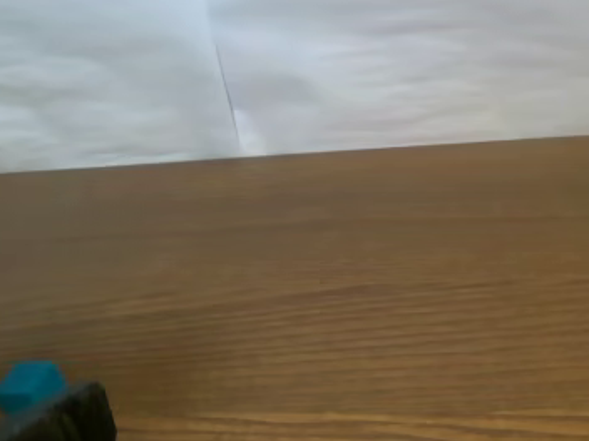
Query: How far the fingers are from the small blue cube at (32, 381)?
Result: 31.6 cm
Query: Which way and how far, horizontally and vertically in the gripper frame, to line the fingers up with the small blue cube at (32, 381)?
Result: 21.0 cm to the left; 15.8 cm down
